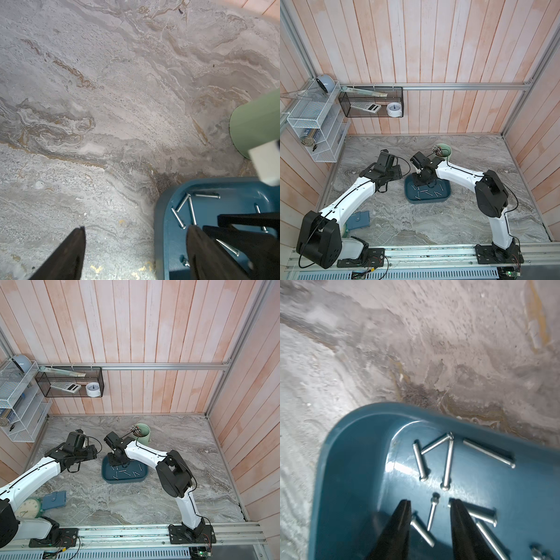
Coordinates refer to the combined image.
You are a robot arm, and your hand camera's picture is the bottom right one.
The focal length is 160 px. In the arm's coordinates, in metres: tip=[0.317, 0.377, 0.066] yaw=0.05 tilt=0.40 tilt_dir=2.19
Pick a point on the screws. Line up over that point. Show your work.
Screws: pixel (432, 513)
Where the gripper would land: (445, 470)
Offset right in the image ~ -0.011 m
Offset up in the image ~ -0.041 m
Image right, in the arm's axes = (cos(yaw), sin(yaw)) = (cos(0.05), sin(0.05)) = (0.999, 0.050)
Image up, in the arm's axes = (-sin(yaw), cos(yaw)) = (-0.050, 0.999)
Move = offset right * image right + offset up * image up = -0.011 * (0.999, 0.050) + (-0.041) * (-0.050, 0.999) = (-0.009, -0.042) m
Target = tip + move = (0.317, 0.377) + (-0.009, -0.042) = (0.308, 0.335) m
Length of the move = sqrt((-0.009)**2 + (-0.042)**2) = 0.043 m
Lined up before the move (within 0.02 m)? 0.043 >= 0.02, so no
